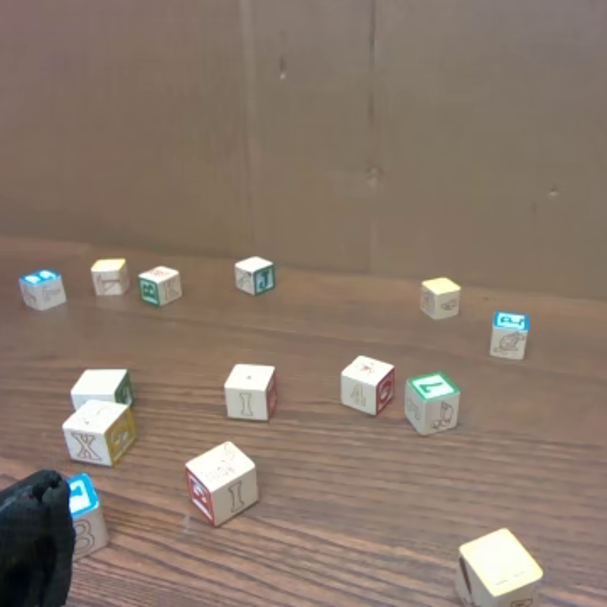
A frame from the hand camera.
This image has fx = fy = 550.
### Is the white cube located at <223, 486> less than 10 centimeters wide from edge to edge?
yes

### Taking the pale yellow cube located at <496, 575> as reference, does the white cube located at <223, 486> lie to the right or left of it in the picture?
left

